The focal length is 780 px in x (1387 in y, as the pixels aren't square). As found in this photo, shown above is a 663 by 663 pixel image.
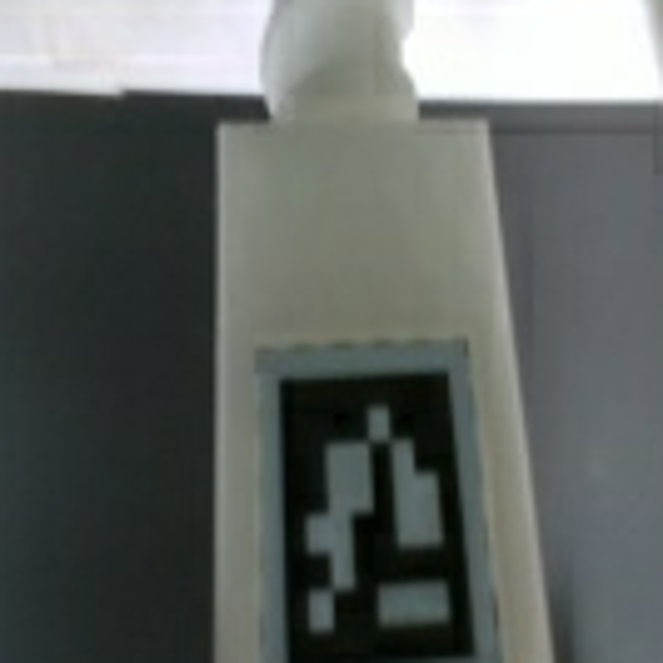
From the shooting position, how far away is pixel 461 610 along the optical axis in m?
0.077

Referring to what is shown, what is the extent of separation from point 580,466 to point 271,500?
282 millimetres

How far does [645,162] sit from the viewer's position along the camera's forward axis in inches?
10.09

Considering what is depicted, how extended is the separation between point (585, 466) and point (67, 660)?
0.268 meters

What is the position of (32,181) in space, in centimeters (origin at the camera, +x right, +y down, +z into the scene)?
(-9.5, -2.7, 25.4)

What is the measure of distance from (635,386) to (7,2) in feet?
0.782

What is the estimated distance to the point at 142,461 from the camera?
0.328 meters

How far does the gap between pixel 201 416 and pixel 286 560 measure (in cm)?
24.1

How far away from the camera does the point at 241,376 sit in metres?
0.085

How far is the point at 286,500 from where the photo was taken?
8.1 cm

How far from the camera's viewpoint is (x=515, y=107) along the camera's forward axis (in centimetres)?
24.4

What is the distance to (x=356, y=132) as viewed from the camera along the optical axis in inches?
3.72

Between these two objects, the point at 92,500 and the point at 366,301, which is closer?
the point at 366,301

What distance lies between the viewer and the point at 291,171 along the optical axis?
0.092m

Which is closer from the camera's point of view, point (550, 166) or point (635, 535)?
point (550, 166)

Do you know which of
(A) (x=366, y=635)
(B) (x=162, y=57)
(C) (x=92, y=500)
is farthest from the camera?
(C) (x=92, y=500)

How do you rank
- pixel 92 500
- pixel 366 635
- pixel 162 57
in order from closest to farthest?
pixel 366 635 → pixel 162 57 → pixel 92 500

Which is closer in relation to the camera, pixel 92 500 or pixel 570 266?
pixel 570 266

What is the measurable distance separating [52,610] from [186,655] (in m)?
0.069

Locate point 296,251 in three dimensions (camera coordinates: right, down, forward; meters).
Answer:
(-0.004, -0.005, 0.089)

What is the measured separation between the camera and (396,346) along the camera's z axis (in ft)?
0.280

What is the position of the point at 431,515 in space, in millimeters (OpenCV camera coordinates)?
(10, 11, 80)

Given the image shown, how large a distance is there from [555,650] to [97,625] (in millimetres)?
241
